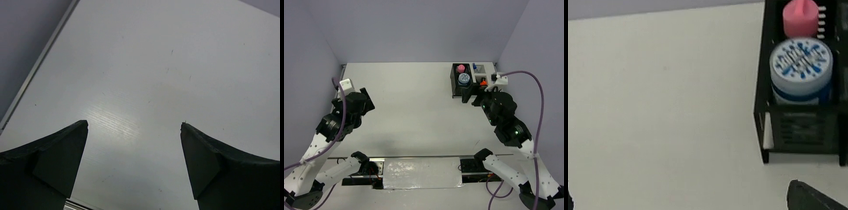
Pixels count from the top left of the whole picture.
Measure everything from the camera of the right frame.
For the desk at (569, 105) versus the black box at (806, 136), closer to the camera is the black box.
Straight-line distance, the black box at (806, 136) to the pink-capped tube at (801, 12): 0.145 metres.
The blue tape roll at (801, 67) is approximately 0.061 metres in width.
